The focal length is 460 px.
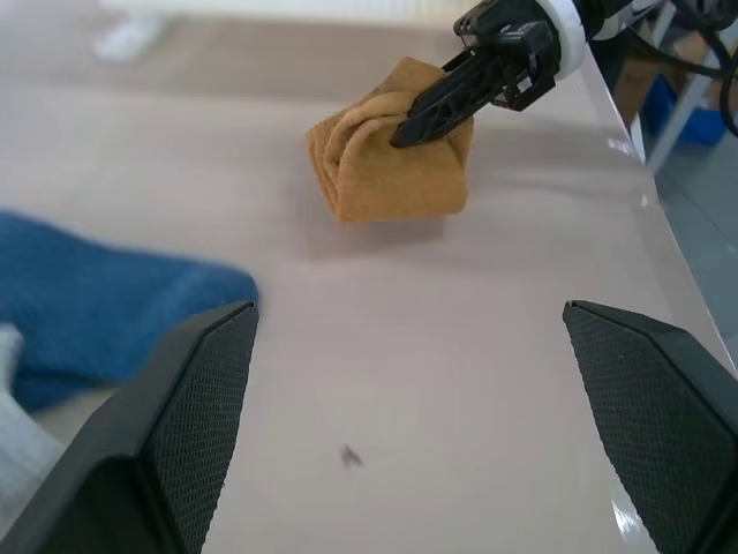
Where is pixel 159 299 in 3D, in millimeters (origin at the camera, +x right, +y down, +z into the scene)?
(-101, 10, 215)

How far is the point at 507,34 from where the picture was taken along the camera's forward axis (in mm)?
235

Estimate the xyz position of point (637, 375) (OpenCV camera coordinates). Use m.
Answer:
(0.045, 0.016, 0.076)

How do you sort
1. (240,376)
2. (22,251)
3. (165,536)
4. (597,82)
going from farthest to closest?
(597,82) > (22,251) > (240,376) > (165,536)

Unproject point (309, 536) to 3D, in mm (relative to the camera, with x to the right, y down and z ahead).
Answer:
(-22, 94, 164)

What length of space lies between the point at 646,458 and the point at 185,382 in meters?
0.074

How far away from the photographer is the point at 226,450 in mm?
83

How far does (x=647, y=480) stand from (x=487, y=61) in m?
0.229

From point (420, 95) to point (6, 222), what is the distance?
240 mm

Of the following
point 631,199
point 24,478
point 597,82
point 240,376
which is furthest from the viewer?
point 597,82

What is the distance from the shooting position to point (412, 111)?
244 mm

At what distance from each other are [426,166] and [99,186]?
224mm

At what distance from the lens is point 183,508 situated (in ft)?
0.214

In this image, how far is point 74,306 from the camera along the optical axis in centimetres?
20.9

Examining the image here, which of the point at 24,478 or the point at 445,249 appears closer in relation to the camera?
the point at 24,478

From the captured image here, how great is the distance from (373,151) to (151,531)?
214mm

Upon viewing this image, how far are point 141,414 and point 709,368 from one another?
0.268 feet

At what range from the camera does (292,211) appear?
0.289m

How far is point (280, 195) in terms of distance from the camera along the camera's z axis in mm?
299

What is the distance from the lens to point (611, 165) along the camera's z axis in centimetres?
32.5

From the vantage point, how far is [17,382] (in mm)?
196

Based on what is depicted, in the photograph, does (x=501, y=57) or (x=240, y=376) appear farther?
(x=501, y=57)

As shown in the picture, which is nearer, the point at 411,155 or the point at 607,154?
the point at 411,155
